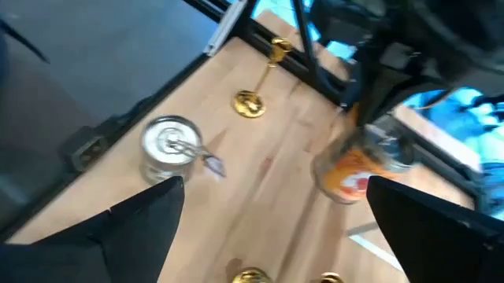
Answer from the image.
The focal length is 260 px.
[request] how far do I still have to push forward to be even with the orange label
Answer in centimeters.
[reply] 15.6
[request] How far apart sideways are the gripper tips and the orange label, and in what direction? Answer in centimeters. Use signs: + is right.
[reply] 8.8
